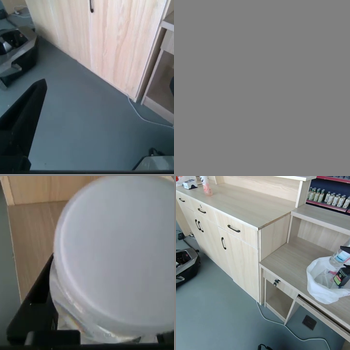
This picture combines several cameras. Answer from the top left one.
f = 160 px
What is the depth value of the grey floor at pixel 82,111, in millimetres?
The depth of the grey floor at pixel 82,111 is 1241 millimetres.
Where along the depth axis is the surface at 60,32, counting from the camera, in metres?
Looking through the camera, the surface at 60,32 is about 1.394 metres away.
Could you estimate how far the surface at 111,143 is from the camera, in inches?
Relative to the camera, the surface at 111,143 sits at a depth of 42.8 inches.
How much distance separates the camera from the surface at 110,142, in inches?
The range from the camera to the surface at 110,142 is 42.8 inches.
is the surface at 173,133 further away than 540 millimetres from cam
Yes
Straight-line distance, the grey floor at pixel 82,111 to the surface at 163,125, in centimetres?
Going straight from the grey floor at pixel 82,111 to the surface at 163,125 covers 60.5 centimetres.
